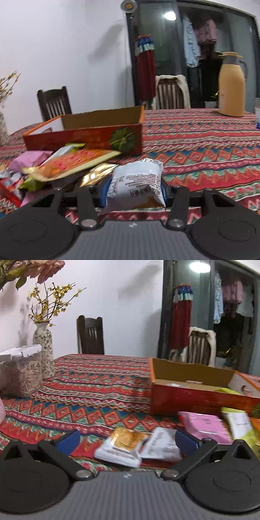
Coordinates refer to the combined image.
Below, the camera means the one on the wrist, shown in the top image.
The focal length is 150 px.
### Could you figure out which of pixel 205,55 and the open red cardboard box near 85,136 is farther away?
pixel 205,55

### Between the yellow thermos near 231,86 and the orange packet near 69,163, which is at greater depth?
the yellow thermos

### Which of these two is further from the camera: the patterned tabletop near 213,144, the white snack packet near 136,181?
the patterned tabletop

